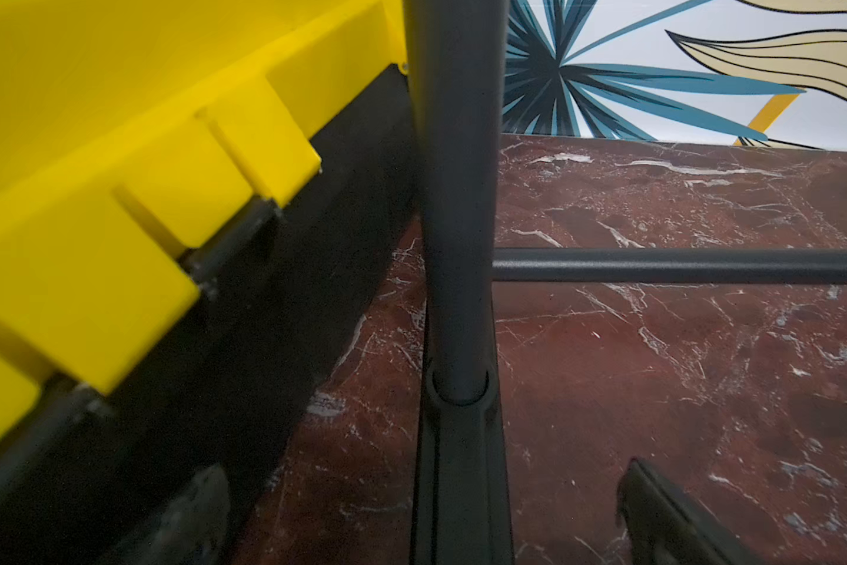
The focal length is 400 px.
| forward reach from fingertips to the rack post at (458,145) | 2.9 cm |
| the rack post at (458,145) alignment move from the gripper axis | 0.8 cm to the right; 6.7 cm up |
